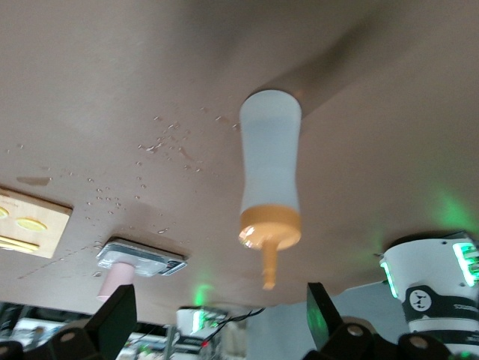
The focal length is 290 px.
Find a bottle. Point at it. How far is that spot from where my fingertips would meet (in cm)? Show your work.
Where the fingertips would meet: pixel (222, 286), depth: about 16.4 cm
Bottle: pixel (270, 114), depth: about 29.8 cm
Ahead = object depth - fingertip depth = 29.8 - 16.4 = 13.4 cm
Right of the fingertips: about 4.1 cm
Down from the fingertips: about -12.8 cm
Distance = sqrt(ahead^2 + right^2 + down^2) = sqrt(13.4^2 + 4.1^2 + (-12.8)^2) = 19.0 cm
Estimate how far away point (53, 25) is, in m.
0.268
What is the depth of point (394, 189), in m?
0.455
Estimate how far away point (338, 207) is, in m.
0.511
